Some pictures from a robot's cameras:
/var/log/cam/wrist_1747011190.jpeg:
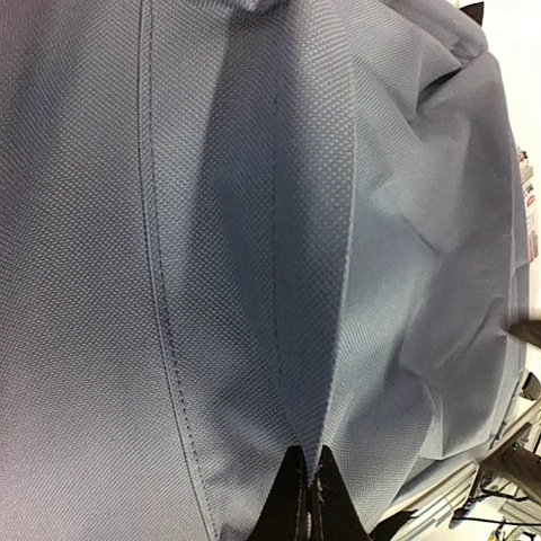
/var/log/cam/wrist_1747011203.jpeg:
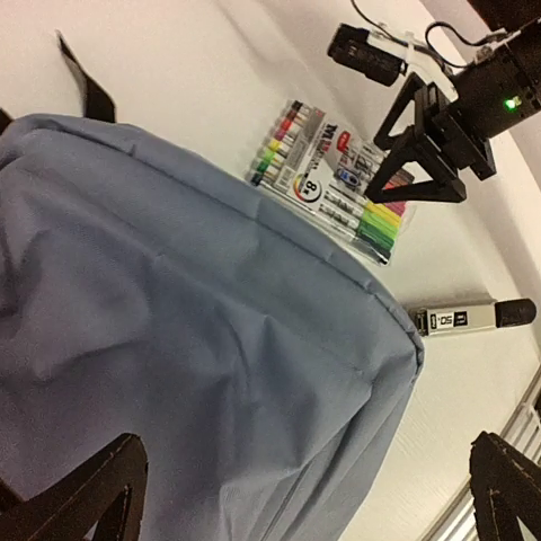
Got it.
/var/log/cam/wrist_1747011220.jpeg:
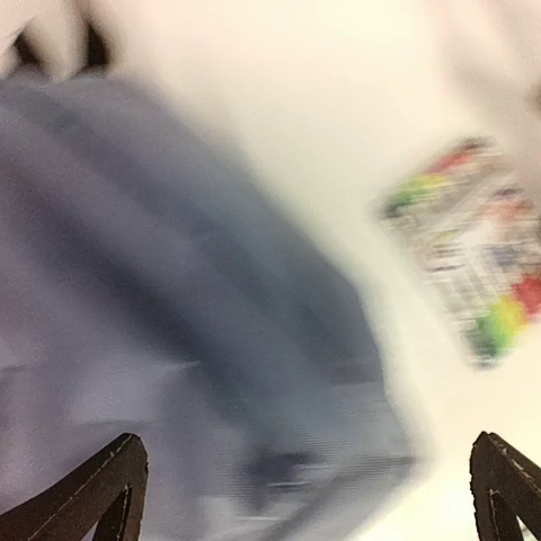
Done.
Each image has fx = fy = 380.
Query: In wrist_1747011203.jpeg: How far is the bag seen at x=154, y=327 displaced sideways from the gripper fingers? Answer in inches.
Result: 3.1 inches to the left
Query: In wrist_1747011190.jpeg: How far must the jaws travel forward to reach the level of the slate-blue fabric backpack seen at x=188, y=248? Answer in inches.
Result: around 1.6 inches
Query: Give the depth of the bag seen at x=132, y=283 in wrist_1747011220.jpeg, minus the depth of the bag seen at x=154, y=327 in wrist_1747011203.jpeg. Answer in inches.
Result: 1.5 inches
